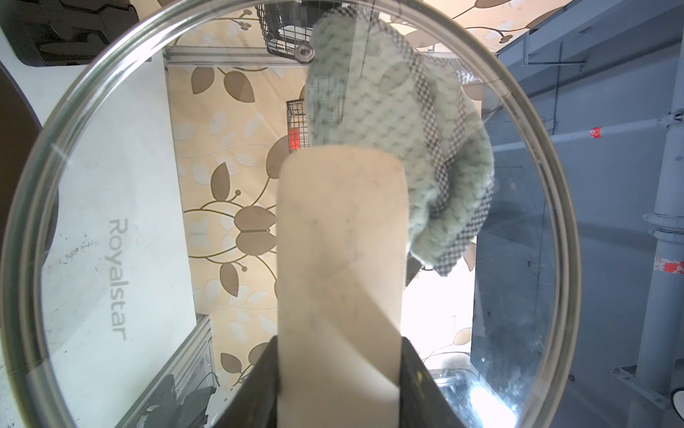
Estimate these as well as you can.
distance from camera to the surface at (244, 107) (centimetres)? 71.1 cm.
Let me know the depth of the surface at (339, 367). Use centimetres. 7.8 cm.
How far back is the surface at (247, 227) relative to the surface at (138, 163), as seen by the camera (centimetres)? 25.6 cm.
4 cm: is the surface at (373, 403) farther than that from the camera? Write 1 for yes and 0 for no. 1
